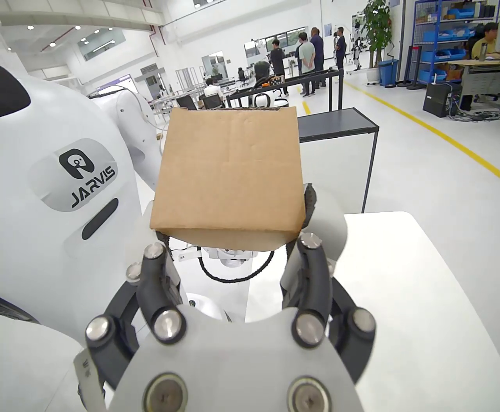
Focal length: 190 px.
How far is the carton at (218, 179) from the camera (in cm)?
10.3
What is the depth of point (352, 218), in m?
0.745
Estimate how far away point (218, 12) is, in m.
5.179
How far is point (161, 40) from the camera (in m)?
5.650
